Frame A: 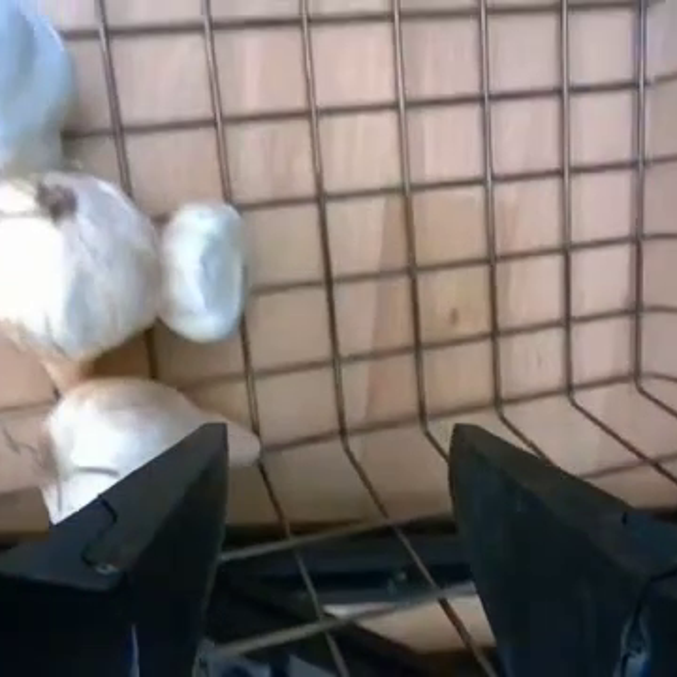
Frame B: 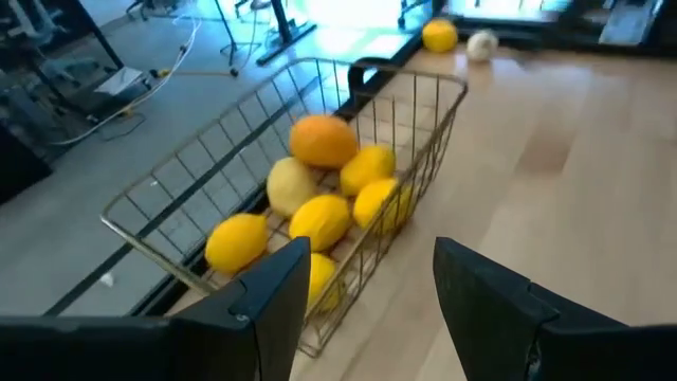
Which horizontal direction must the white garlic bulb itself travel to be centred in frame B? left
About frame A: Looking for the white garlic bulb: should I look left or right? left
